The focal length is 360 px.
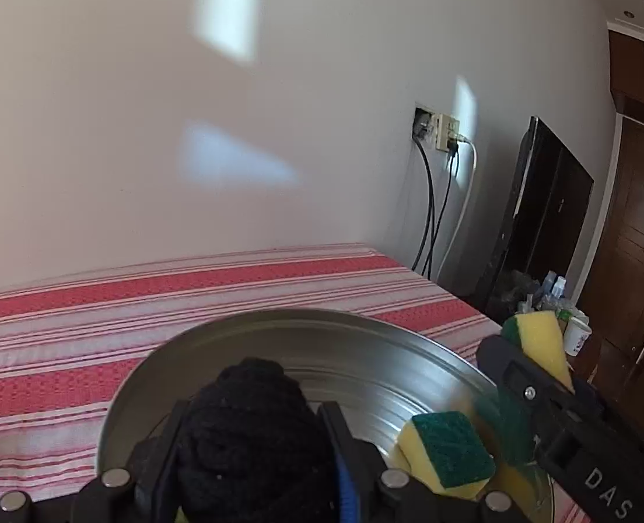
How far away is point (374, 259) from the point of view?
645 millimetres

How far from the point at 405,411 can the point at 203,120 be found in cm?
42.9

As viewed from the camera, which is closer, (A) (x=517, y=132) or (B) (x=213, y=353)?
(B) (x=213, y=353)

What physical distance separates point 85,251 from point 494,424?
0.505 meters

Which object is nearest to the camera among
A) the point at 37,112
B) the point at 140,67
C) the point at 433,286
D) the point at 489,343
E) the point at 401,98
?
the point at 489,343

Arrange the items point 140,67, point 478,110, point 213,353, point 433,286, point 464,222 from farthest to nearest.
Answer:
point 464,222
point 478,110
point 433,286
point 140,67
point 213,353

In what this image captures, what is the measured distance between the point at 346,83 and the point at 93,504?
0.639 m

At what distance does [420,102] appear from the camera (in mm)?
695

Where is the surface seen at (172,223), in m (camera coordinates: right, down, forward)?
(-0.209, -0.060, 0.477)

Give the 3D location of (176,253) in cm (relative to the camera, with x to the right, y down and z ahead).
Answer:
(-21.3, -1.6, 49.9)

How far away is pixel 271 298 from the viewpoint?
43.5cm

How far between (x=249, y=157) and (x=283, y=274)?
0.183 m

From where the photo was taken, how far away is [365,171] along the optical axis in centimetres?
66.8

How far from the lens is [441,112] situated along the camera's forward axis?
74.5 centimetres

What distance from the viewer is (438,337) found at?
431 mm

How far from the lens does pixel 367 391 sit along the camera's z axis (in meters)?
0.283

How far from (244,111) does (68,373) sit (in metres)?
0.410

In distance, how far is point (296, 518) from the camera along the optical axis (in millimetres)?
72

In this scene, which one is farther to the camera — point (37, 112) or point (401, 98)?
point (401, 98)

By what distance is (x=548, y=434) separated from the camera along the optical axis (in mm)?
107

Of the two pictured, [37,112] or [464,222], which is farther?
[464,222]

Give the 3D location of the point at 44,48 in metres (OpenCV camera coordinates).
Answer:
(-0.305, -0.281, 0.277)

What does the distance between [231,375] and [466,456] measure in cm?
19.1
